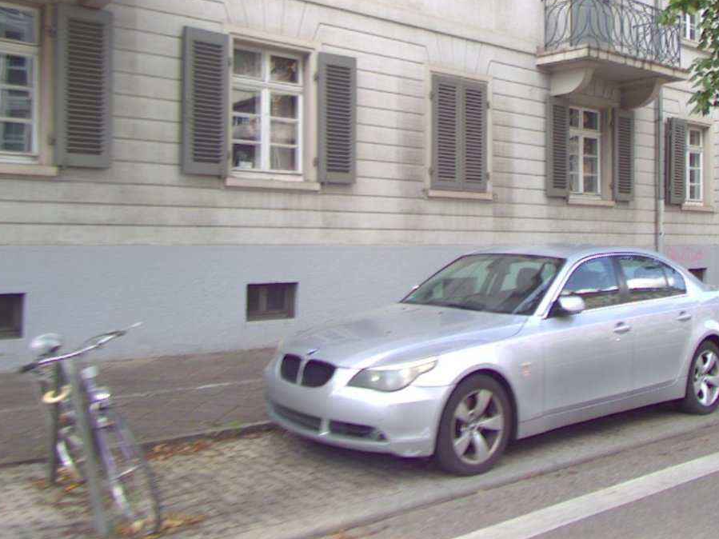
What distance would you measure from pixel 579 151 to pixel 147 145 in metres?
8.19

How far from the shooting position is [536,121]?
43.0ft

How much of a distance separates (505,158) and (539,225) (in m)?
1.34

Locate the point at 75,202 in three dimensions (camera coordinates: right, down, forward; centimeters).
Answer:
(-303, -70, 869)

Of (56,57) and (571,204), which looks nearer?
(56,57)

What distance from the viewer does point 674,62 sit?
15.6 meters

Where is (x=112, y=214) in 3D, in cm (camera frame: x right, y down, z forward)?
(-273, -60, 894)

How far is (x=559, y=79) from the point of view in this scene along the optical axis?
13.2 metres

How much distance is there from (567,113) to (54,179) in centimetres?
854

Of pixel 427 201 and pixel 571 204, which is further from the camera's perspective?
pixel 571 204

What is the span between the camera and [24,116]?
890 cm

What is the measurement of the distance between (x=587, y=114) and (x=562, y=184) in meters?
2.16

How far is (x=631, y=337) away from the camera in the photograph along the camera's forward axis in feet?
20.0

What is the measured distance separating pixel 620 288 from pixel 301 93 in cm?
518

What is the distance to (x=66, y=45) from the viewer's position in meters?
8.51

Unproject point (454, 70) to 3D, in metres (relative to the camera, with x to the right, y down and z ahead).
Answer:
(1.46, -2.92, 11.95)

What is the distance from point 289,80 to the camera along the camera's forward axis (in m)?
10.8

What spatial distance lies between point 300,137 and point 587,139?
6706mm

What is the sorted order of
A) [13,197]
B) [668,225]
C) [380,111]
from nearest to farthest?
[13,197] → [380,111] → [668,225]

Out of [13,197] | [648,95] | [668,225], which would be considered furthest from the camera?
[668,225]

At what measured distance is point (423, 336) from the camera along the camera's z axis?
17.3ft

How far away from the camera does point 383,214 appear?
1120cm

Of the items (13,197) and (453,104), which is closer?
(13,197)
